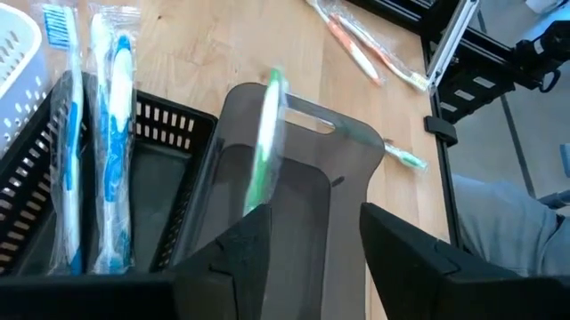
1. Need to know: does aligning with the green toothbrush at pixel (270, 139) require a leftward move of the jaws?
Yep
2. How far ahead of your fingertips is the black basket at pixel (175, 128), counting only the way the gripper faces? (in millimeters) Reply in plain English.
Ignoring sideways offset, the black basket at pixel (175, 128) is ahead of the fingertips along the gripper's axis by 137 mm.
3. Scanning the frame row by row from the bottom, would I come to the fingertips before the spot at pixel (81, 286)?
Nope.
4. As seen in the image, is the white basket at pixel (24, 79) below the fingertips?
Nope.
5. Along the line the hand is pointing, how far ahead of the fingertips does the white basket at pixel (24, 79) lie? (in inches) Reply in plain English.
Looking down the gripper's axis, the fingertips are behind the white basket at pixel (24, 79) by 3.0 in.
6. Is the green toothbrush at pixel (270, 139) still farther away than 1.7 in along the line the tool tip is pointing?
Yep
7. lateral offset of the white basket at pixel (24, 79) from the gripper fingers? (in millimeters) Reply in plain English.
For the fingers to line up with the white basket at pixel (24, 79), the hand should shift 163 mm to the left.
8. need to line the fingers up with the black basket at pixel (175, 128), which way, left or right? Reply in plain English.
To center on the black basket at pixel (175, 128), the arm must translate left.
